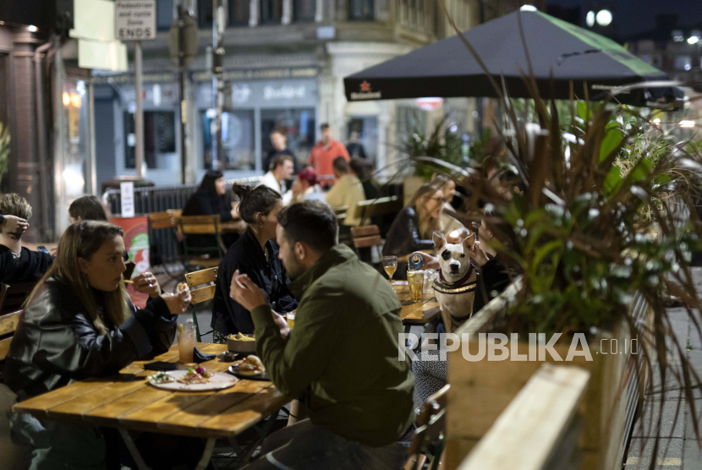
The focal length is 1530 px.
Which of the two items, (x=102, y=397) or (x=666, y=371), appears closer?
(x=666, y=371)

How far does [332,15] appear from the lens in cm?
4944

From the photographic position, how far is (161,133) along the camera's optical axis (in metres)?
54.4

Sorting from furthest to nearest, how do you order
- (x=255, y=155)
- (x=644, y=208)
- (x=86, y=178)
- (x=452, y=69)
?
(x=255, y=155), (x=86, y=178), (x=452, y=69), (x=644, y=208)

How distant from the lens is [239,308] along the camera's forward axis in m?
8.56

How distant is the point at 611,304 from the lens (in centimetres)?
435

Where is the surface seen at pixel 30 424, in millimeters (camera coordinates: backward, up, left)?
(-6145, -762, 1288)

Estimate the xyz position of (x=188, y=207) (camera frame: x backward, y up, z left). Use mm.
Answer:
(-20047, 360, 2132)

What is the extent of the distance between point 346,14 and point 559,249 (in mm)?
45726

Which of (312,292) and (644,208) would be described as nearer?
(312,292)

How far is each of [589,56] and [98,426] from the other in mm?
8981

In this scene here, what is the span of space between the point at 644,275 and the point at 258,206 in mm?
5022

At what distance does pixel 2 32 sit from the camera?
76.7 feet

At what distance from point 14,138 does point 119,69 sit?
15.0 feet

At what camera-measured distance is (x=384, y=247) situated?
13.7 meters

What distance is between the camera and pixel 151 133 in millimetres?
54625

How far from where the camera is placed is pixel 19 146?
24.9 m

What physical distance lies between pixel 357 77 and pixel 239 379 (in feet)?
29.3

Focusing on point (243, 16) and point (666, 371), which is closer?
point (666, 371)

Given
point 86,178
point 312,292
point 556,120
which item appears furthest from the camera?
point 86,178

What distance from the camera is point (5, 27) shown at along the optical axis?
23453 mm

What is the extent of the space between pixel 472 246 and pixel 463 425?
5415 millimetres

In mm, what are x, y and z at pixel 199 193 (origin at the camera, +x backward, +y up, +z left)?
(-19797, 541, 1963)
